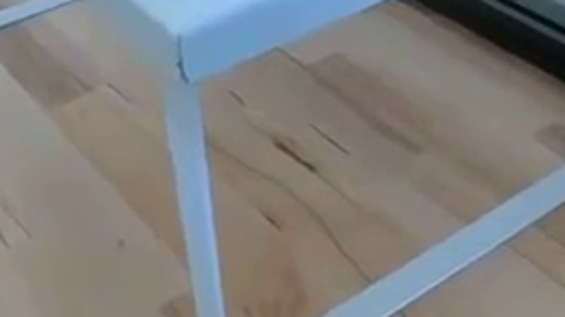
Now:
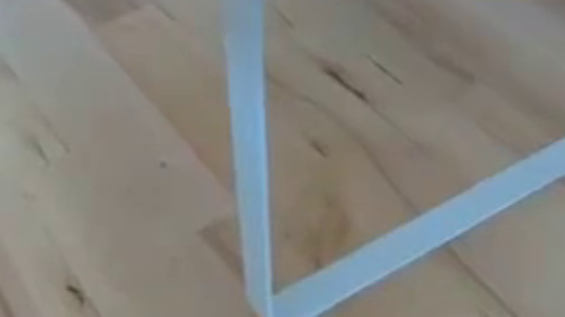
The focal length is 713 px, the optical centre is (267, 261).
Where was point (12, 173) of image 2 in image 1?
out of view
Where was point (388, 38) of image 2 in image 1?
[336, 110]
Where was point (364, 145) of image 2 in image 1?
[316, 216]
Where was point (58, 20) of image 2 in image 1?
[15, 104]
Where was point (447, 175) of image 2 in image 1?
[397, 242]
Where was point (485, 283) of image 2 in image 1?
out of view
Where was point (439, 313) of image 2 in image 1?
out of view
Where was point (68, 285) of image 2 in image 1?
out of view
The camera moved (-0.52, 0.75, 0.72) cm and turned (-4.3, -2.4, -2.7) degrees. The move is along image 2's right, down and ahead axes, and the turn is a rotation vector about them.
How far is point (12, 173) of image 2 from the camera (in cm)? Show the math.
Match in image 1: out of view, so can't triangulate
Estimated depth ≈ 30.0 cm
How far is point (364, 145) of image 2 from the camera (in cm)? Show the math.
Match in image 1: (316, 216)
Lens distortion: small
Without the rotation = (316, 216) rotated by (4.3, 2.4, 2.7) degrees = (350, 165)
Shift in y = 165 − 145 = 20 px
Pixels from centre = 165 − 261 = -96 px
Depth = (focal length × move down − pixels from centre × move ahead) / shift = (713 × 0.75 − (-96) × 0.72) / 20 = (534.75 − (-69.12)) / 20 = 603.87 / 20 = 30.2 cm
